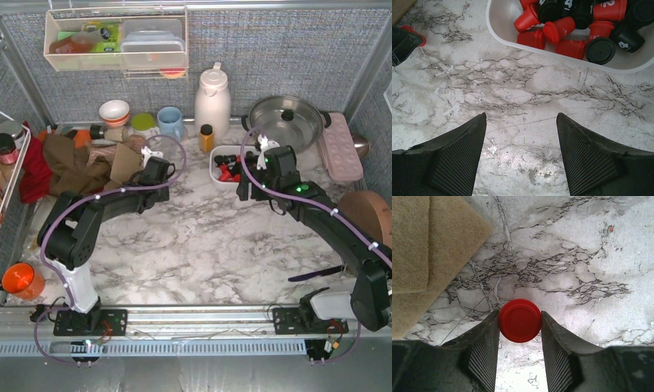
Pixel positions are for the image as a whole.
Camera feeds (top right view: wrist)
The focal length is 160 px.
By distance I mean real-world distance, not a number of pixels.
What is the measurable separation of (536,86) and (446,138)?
0.219 metres

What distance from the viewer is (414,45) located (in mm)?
299

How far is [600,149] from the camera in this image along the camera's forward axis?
70mm

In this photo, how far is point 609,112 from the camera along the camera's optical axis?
0.268 meters

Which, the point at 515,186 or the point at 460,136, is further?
the point at 515,186

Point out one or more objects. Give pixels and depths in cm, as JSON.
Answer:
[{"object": "storage basket", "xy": [499, 29], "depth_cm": 26.2}]

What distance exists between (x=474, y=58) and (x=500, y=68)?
0.194ft

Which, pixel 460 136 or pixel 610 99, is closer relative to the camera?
pixel 460 136

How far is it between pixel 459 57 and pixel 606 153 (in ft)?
1.065

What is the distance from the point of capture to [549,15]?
245 millimetres

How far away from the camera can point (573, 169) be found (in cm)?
10.0

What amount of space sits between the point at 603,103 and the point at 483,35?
0.832 ft

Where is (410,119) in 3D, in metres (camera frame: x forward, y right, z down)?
(0.355, -0.252, 0.046)

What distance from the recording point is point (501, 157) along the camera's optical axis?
31.2 cm

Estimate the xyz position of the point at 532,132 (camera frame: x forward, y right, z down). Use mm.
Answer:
(297, 16, 63)

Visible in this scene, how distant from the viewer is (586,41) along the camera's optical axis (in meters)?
0.266

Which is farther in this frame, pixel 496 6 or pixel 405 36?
pixel 405 36
